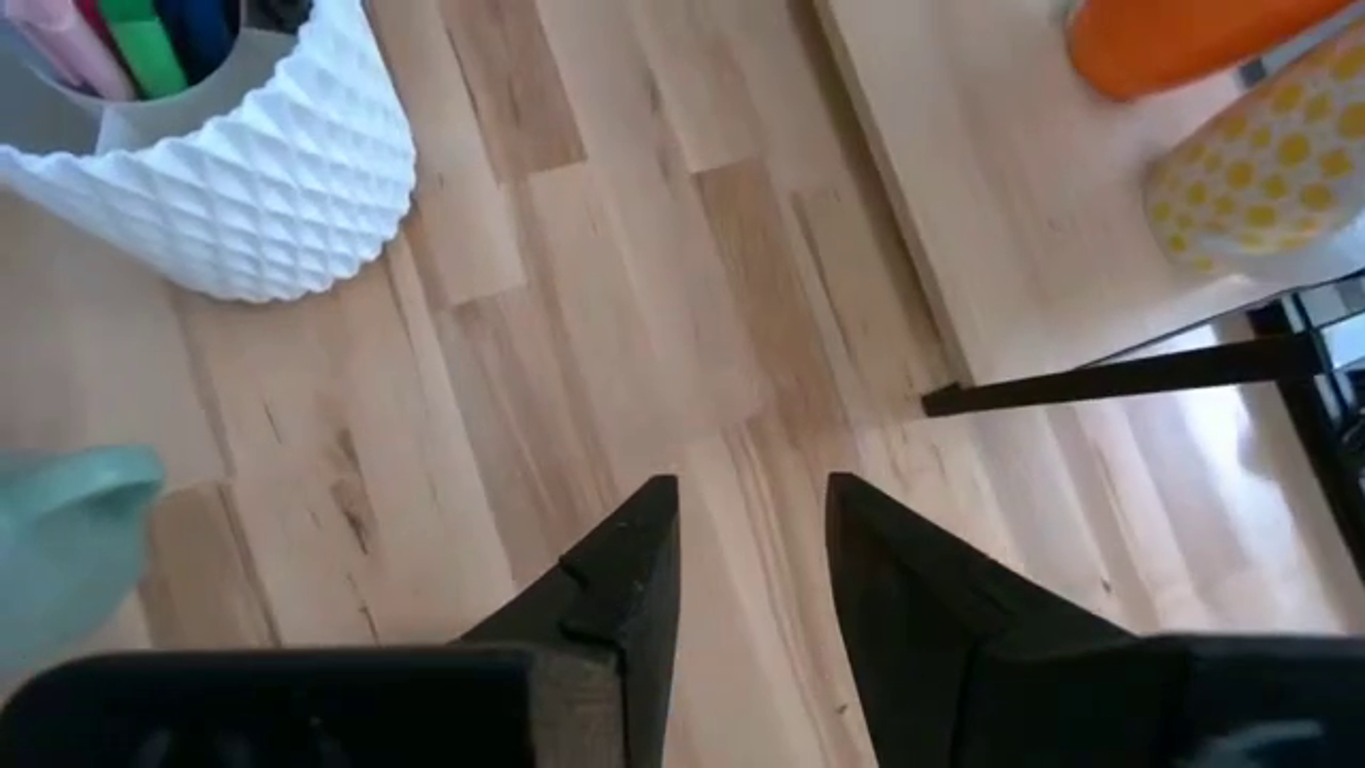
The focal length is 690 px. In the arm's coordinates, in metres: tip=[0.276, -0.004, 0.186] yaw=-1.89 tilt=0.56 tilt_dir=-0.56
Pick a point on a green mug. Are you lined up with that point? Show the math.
Green mug: at (77, 498)
Going straight down, the gripper lands at: (652, 511)
Offset right in the image ≈ -0.171 m
Offset up in the image ≈ 0.002 m
Image right, in the arm's axes = (cos(yaw), sin(yaw)) = (cos(-1.89), sin(-1.89)) = (-0.314, -0.949)
Image up, in the arm's axes = (-sin(yaw), cos(yaw)) = (0.949, -0.314)
Move = offset right × image right + offset up × image up = -0.171 × (-0.314, -0.949) + 0.002 × (0.949, -0.314) = (0.056, 0.162) m
Goal = tip + move = (0.276, -0.004) + (0.056, 0.162) = (0.332, 0.158) m
Length of the move = √(0.056² + 0.162²) = 0.171 m
Lined up (within 0.02 m)? 0.171 ≥ 0.02, so no
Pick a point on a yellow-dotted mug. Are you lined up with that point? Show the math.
Yellow-dotted mug: at (1259, 184)
Going straight down, the gripper lands at: (652, 511)
Offset right in the image ≈ 0.225 m
Offset up in the image ≈ 0.124 m
Image right, in the arm's axes = (cos(yaw), sin(yaw)) = (cos(-1.89), sin(-1.89)) = (-0.314, -0.949)
Image up, in the arm's axes = (-sin(yaw), cos(yaw)) = (0.949, -0.314)
Move = offset right × image right + offset up × image up = 0.225 × (-0.314, -0.949) + 0.124 × (0.949, -0.314) = (0.047, -0.252) m
Goal = tip + move = (0.276, -0.004) + (0.047, -0.252) = (0.323, -0.256) m
Length of the move = √(0.047² + (-0.252)²) = 0.256 m
Lined up (within 0.02 m)? 0.256 ≥ 0.02, so no
